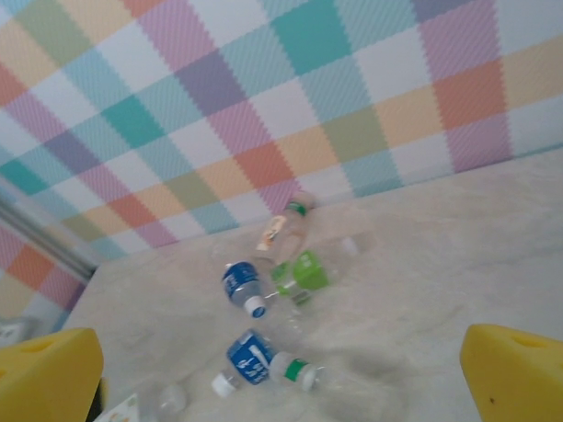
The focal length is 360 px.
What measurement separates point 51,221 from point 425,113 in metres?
0.871

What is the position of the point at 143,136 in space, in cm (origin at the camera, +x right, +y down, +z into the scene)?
(-25.4, -13.7, 65.7)

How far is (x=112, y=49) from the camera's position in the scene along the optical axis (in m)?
0.544

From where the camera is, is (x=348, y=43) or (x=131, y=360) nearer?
(x=348, y=43)

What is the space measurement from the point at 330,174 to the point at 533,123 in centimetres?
31.8

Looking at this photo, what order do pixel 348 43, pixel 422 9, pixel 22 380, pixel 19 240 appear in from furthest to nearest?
pixel 19 240 → pixel 348 43 → pixel 422 9 → pixel 22 380

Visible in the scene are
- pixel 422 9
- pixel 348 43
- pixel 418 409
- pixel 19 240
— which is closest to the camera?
pixel 418 409

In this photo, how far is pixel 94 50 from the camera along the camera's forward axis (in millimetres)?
548

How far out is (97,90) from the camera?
0.598 metres

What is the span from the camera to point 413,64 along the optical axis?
0.506 m

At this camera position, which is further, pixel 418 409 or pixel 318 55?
pixel 318 55

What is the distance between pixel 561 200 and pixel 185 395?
60.9 centimetres

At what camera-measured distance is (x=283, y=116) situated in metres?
0.590

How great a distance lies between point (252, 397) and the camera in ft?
1.646

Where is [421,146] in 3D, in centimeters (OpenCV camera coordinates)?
(23.1, -10.6, 59.8)

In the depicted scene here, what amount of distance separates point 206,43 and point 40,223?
26.79 inches

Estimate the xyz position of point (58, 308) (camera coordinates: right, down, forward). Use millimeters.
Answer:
(-578, 253, 919)

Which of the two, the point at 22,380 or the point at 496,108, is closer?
the point at 22,380

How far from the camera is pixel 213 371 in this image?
0.561m

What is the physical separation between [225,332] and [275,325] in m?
0.096

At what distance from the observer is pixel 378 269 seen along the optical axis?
550mm

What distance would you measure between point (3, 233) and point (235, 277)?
64.3cm

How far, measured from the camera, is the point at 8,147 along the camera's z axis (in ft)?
2.362
